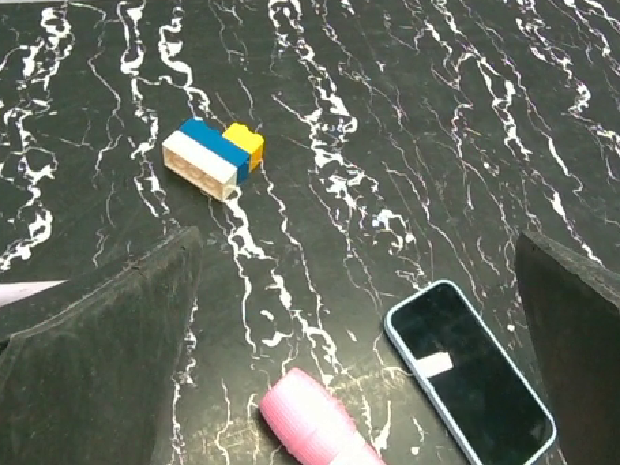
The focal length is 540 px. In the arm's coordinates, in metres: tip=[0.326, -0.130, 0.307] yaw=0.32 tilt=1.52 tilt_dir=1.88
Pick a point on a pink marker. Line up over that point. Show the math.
Pink marker: at (310, 422)
Going straight down, the gripper lands at: (260, 441)
Gap right in the image ≈ 0.027 m
Gap up in the image ≈ 0.006 m
Image right, in the arm's axes = (cos(yaw), sin(yaw)) = (cos(0.32), sin(0.32)) = (0.949, 0.315)
Image up, in the arm's axes = (-sin(yaw), cos(yaw)) = (-0.315, 0.949)
Move = gap right · image right + gap up · image up = 0.027 · (0.949, 0.315) + 0.006 · (-0.315, 0.949) = (0.024, 0.014) m
New position = tip + move = (0.326, -0.130) + (0.024, 0.014) = (0.350, -0.116) m
Length of the move = √(0.024² + 0.014²) = 0.028 m
Lined up already (within 0.02 m)? 0.028 ≥ 0.02, so no
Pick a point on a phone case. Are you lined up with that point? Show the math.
Phone case: at (397, 342)
Going straight down, the gripper lands at: (260, 441)
Gap right in the image ≈ 0.096 m
Gap up in the image ≈ 0.074 m
Image right, in the arm's axes = (cos(yaw), sin(yaw)) = (cos(0.32), sin(0.32)) = (0.949, 0.315)
Image up, in the arm's axes = (-sin(yaw), cos(yaw)) = (-0.315, 0.949)
Move = gap right · image right + gap up · image up = 0.096 · (0.949, 0.315) + 0.074 · (-0.315, 0.949) = (0.068, 0.100) m
New position = tip + move = (0.326, -0.130) + (0.068, 0.100) = (0.394, -0.030) m
Length of the move = √(0.068² + 0.100²) = 0.121 m
Lined up (within 0.02 m)? 0.121 ≥ 0.02, so no
